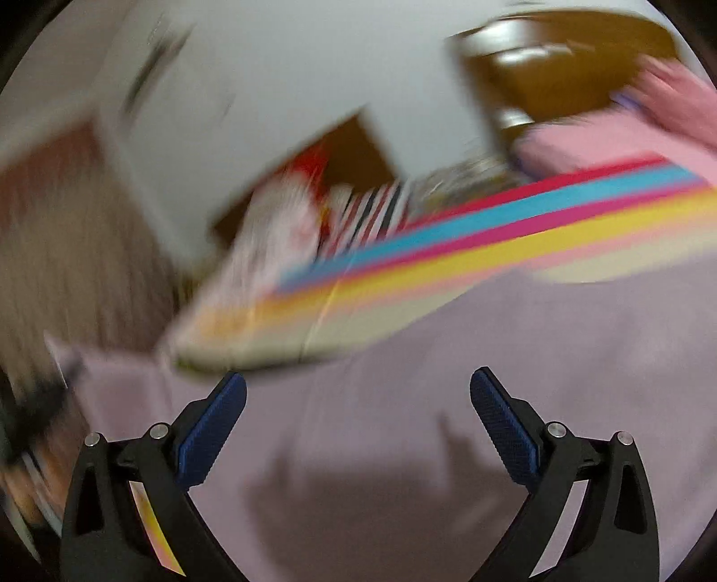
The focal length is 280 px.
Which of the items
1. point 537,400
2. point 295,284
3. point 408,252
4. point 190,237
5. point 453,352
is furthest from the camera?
point 190,237

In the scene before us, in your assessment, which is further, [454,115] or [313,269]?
[454,115]

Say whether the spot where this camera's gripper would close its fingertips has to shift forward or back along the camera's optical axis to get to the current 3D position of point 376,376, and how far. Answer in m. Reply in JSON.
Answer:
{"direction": "forward", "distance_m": 0.068}

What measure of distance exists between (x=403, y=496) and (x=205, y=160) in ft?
6.832

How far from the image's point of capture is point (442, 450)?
12.8 cm

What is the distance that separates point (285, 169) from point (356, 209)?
471 millimetres

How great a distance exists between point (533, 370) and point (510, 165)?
3.775ft

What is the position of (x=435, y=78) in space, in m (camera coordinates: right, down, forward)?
(0.373, -1.086, 1.020)

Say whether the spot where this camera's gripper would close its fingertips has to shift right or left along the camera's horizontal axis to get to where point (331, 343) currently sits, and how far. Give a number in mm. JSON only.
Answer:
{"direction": "left", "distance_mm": 29}

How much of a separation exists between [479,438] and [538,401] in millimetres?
38

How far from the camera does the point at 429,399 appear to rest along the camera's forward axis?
158 millimetres

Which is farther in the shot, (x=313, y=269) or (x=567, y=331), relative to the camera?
(x=313, y=269)

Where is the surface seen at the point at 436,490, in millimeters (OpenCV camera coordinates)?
(38, 99, 111)

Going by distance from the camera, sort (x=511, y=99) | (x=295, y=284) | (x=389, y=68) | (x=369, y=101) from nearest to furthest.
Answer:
(x=295, y=284) → (x=511, y=99) → (x=389, y=68) → (x=369, y=101)

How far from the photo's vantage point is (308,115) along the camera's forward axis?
4.177ft

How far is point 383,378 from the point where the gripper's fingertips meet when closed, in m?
0.067

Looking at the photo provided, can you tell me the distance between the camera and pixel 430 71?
1.001m

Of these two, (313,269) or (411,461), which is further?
(313,269)

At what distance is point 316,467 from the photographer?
157 mm

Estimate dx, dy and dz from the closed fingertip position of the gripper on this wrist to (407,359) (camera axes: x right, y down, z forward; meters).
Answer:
(0.032, 0.009, 0.064)

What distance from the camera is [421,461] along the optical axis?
0.129 metres

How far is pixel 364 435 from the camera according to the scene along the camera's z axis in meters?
0.161

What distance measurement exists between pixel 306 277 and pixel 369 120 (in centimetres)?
119.9

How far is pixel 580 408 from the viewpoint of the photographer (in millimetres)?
99

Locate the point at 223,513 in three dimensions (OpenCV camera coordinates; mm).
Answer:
(-110, 175, 149)

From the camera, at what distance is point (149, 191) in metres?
1.747

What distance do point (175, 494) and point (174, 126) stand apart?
2.254 m
